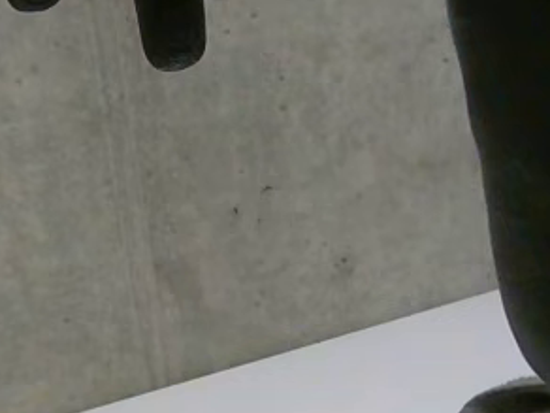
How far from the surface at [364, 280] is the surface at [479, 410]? around 0.282m
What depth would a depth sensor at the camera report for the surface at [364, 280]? around 0.789m
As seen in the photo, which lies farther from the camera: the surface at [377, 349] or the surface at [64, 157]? the surface at [377, 349]
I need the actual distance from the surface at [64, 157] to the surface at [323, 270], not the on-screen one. around 0.288m
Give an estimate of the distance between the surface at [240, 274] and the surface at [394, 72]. around 0.259m
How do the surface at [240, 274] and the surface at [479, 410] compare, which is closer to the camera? the surface at [479, 410]
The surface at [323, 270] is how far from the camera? around 0.763m
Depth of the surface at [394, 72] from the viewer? around 0.777m
